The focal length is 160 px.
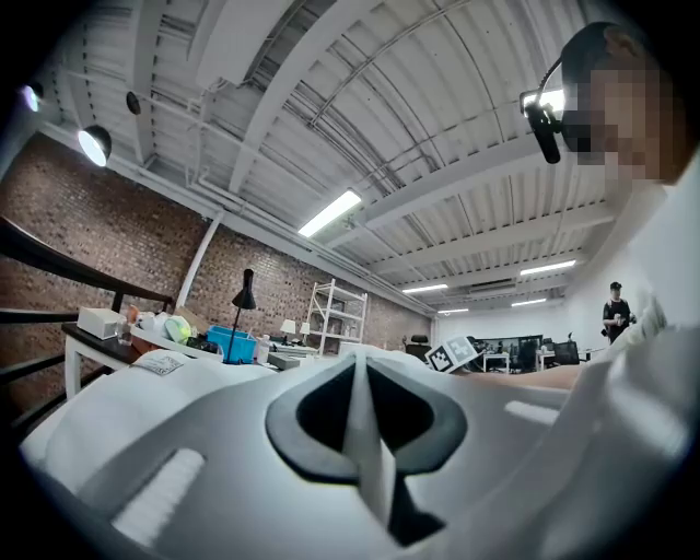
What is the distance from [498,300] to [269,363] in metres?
6.04

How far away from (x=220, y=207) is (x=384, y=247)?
3207 mm

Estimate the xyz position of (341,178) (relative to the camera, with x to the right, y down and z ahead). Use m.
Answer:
(-0.178, -1.317, 2.071)

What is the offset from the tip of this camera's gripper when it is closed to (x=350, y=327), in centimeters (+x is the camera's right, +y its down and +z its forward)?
(-9.5, 102.5, 318.2)

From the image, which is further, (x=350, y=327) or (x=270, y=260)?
(x=350, y=327)

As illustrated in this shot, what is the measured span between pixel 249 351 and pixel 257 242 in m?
2.42

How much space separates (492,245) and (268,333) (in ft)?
13.57

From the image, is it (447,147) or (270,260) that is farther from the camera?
(270,260)

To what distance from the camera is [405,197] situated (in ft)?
6.43

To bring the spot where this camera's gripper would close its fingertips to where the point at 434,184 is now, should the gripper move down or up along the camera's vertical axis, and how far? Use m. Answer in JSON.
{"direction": "up", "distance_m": 1.109}

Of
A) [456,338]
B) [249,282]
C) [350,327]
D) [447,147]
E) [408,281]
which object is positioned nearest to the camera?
[456,338]

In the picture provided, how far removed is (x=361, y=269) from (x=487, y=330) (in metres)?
4.36

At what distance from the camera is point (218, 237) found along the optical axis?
2231mm

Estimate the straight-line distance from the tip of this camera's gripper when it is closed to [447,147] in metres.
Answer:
2.21

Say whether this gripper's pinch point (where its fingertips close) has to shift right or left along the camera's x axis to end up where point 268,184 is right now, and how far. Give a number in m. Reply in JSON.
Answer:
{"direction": "left", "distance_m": 1.361}

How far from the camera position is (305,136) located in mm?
1530

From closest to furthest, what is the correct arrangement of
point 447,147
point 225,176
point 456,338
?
point 456,338
point 447,147
point 225,176

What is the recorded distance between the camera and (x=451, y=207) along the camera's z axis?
86.61 inches

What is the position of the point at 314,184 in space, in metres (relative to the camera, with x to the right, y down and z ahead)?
(-0.587, -1.322, 2.195)

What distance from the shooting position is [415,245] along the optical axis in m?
3.29

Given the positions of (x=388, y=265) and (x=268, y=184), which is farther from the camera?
(x=388, y=265)

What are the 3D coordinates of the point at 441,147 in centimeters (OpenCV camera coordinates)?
(95.3, -141.3, 143.1)

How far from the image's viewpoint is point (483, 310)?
443.6 cm

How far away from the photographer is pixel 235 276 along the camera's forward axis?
2.35 m

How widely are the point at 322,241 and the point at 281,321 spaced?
5.566ft

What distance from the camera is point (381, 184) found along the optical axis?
2076mm

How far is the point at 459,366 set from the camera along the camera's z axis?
11.07 inches
